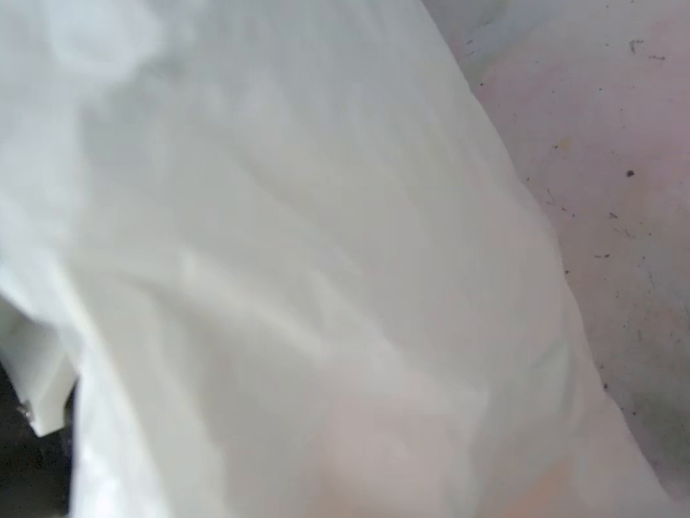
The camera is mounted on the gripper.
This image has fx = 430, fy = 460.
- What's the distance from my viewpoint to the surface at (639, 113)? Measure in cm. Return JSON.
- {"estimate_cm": 22.6}
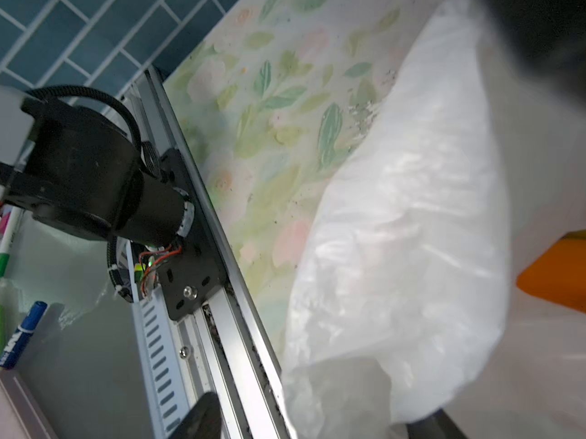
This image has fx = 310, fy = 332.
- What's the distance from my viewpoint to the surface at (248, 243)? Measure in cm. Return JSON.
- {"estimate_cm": 29.9}
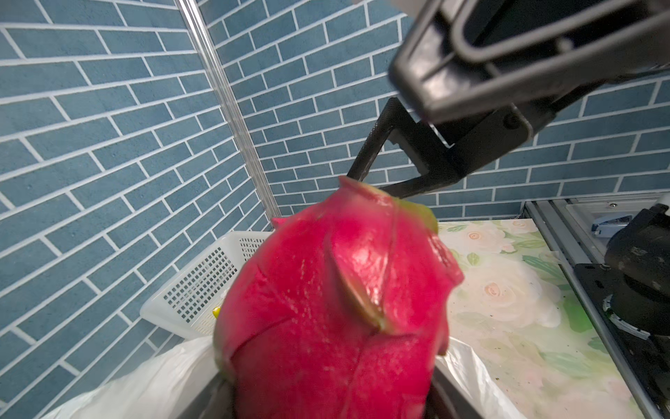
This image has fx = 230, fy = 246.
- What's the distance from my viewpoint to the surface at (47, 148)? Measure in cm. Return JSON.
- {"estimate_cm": 36.9}
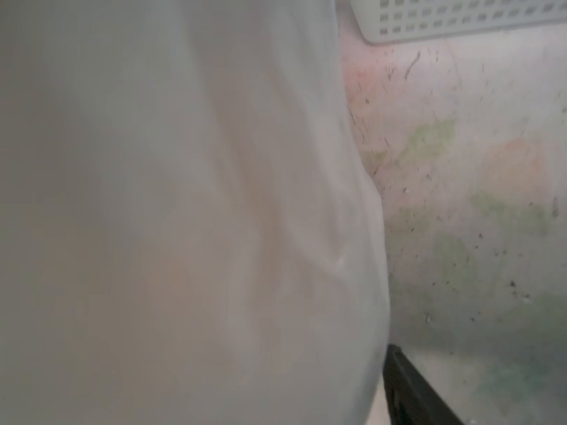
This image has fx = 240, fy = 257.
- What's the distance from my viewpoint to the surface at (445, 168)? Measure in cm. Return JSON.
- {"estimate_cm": 17.5}
